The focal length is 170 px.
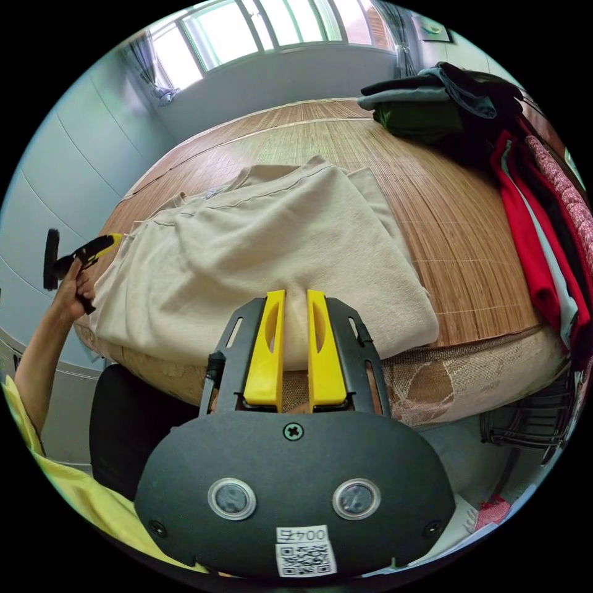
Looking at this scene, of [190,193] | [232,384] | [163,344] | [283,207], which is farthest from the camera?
[190,193]

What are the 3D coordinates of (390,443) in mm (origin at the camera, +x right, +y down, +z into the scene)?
(30, 45, 38)

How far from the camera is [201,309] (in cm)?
18.3

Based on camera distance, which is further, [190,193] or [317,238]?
[190,193]

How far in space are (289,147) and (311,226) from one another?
1.296 feet

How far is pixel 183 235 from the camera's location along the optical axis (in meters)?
0.231

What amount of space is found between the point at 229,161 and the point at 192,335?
55.9 cm

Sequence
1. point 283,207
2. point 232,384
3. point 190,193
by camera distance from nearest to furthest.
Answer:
point 232,384 → point 283,207 → point 190,193

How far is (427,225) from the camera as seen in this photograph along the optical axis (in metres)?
0.205

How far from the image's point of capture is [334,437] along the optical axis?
1.66 inches

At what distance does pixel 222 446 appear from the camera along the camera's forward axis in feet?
0.125

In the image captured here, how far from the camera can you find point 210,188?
1.204 feet

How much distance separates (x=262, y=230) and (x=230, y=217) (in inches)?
3.53

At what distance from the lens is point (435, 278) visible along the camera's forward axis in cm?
17.5

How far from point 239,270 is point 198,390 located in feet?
0.570

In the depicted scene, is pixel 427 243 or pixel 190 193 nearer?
pixel 427 243

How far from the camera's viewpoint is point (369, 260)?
17.0cm

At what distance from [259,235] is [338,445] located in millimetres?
211

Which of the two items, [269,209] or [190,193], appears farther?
[190,193]

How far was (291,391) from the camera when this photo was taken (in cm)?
16.6

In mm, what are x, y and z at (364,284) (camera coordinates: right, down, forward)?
(67, -16, 162)

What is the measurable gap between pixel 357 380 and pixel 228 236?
0.221m

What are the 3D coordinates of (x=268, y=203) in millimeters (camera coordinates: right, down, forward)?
(-47, -154, 245)
